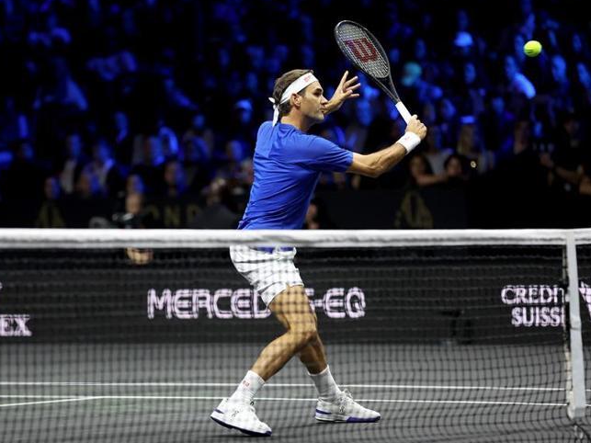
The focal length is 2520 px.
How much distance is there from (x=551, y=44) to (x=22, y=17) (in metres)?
11.2

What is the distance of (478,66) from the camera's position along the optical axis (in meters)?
29.1

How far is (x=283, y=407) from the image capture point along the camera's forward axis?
15.8 m

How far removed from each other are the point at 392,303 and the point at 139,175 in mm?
6715

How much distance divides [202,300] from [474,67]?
605 centimetres

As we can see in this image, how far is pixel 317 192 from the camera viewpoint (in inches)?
1029

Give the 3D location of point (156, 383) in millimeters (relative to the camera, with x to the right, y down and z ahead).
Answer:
(-1051, 1229, 19058)

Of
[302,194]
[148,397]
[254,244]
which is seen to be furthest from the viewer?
[148,397]

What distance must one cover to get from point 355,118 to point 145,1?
7.77 m

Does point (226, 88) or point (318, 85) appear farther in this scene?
point (226, 88)

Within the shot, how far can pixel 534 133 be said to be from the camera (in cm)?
2596

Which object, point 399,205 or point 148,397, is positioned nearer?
point 148,397

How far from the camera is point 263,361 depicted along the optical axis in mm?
13171

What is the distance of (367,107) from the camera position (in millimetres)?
29191

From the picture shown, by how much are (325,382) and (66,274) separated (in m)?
10.5

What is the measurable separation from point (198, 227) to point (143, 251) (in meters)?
2.45

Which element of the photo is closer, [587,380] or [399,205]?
[587,380]

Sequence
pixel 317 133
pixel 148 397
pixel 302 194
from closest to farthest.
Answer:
1. pixel 302 194
2. pixel 148 397
3. pixel 317 133

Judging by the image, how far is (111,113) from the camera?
110 feet

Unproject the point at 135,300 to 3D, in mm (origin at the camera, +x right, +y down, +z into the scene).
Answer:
(-1551, 762, 24401)

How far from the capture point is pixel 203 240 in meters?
11.4

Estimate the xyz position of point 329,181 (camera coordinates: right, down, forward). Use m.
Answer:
(0.37, -0.44, 27.72)

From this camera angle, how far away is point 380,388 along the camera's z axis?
1772 centimetres
